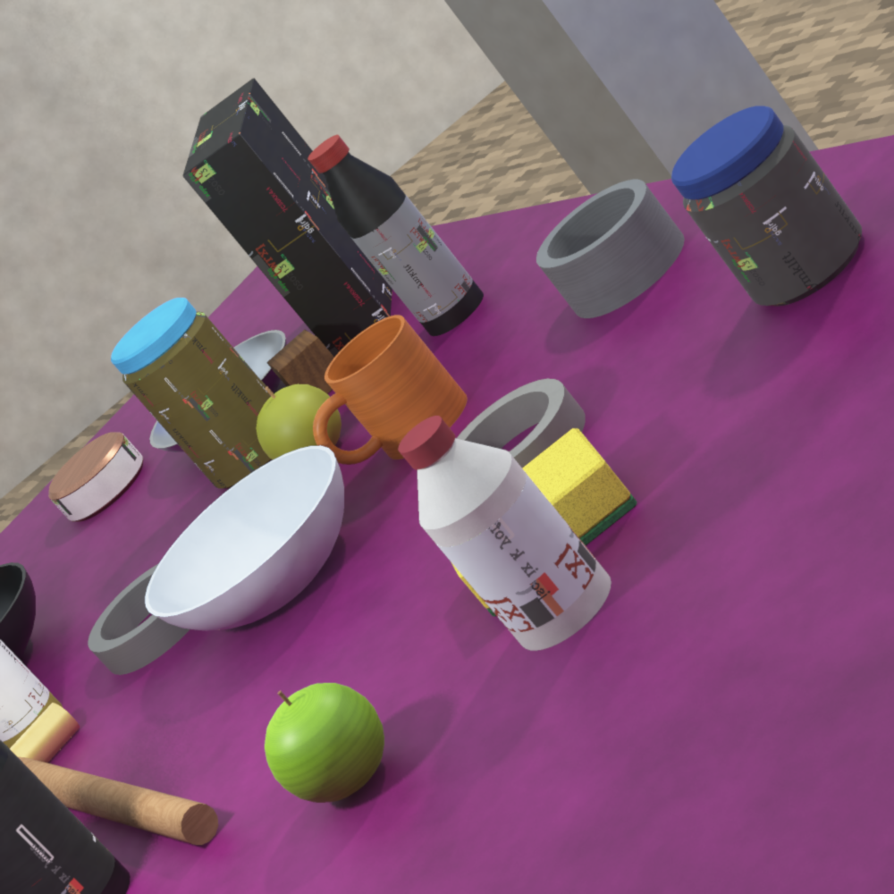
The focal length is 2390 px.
how far apart the cube at (303, 362) and the mug at (387, 389)
Report lengths in metres.
0.25
Measured from the camera, is the spot at (509, 792) farther than the cube at (303, 362)? Return a boolean.
false
How far away from the viewer does the spot at (158, 687) sit? Report lengths in metres.
1.68
does the camera sit more than 1 metre from the bowl at (248, 542)
Return a boolean.
true
what is distance of the mug at (387, 389) to the camera
Report lengths in metres.
1.69
Need the camera-distance difference: the spot at (127, 234) minus the spot at (567, 640). Report lengths in metres.
3.32
